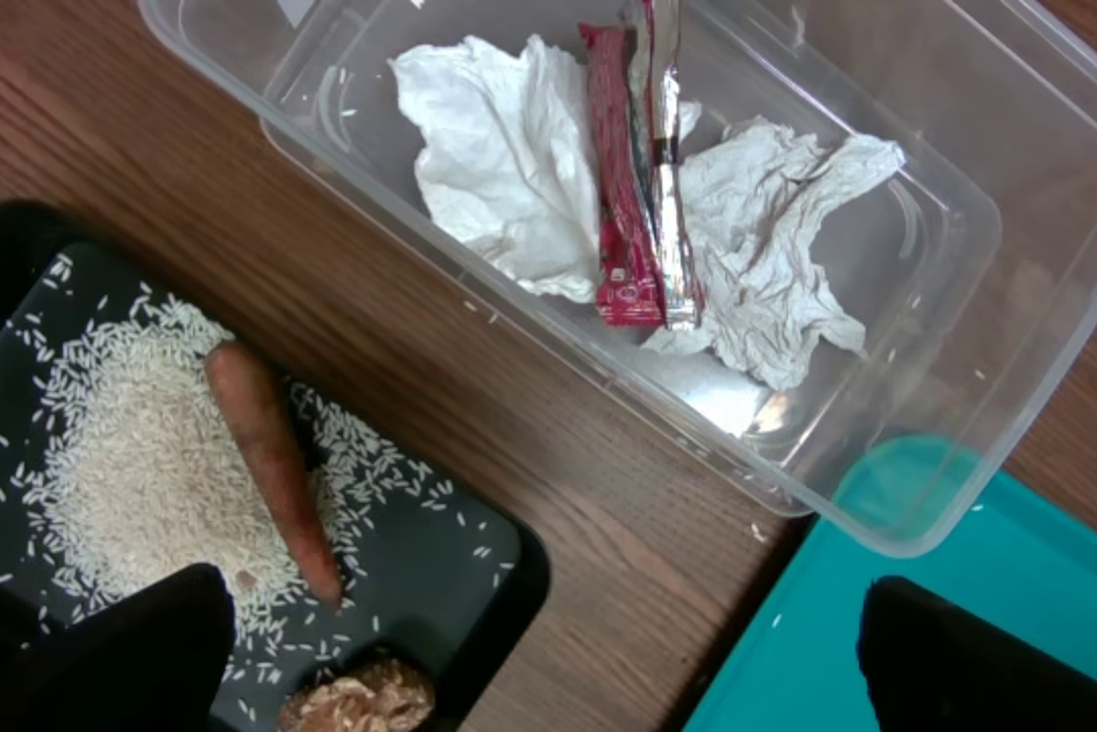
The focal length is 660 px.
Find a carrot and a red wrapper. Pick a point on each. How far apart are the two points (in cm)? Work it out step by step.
Carrot: at (273, 468), depth ≈ 27.8 cm
Red wrapper: at (622, 204), depth ≈ 26.2 cm
Offset in the image plane ≈ 18.1 cm
Depth offset = 27.8 − 26.2 = 1.6 cm
Distance = √(offset in the image plane² + depth offset²) = √(18.1² + 1.6²) = 18.2 cm
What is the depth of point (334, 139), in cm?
29.2
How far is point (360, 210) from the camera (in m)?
0.301
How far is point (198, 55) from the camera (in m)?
0.198
